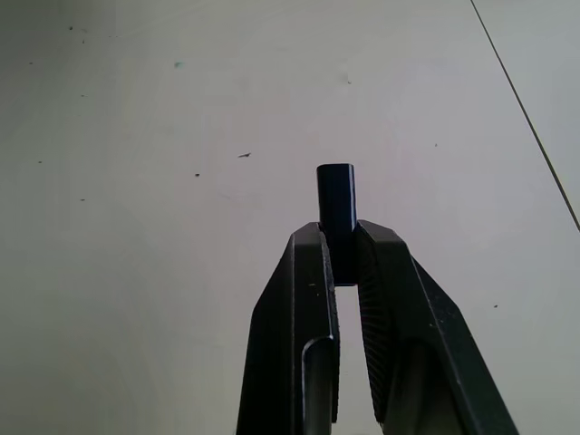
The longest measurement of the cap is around 32 mm.
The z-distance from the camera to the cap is 95 mm.
